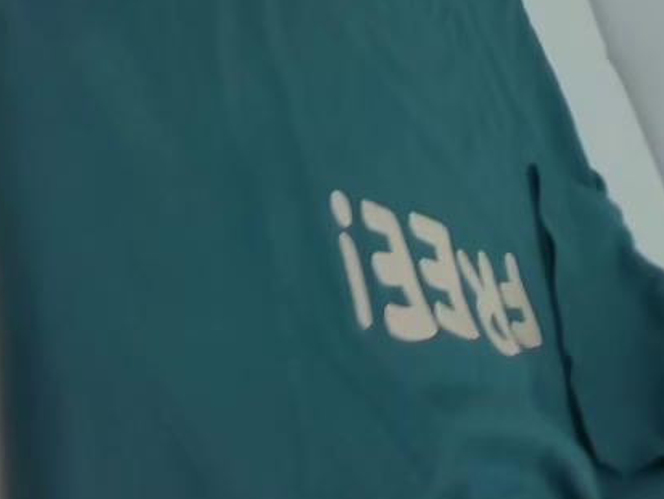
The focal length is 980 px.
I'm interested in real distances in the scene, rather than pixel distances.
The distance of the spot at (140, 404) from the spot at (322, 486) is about 7 cm.
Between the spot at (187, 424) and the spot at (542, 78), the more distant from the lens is the spot at (542, 78).
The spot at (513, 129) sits 56 cm from the camera.
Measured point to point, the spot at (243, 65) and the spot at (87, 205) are 11 cm apart.
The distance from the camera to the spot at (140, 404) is 22 cm.
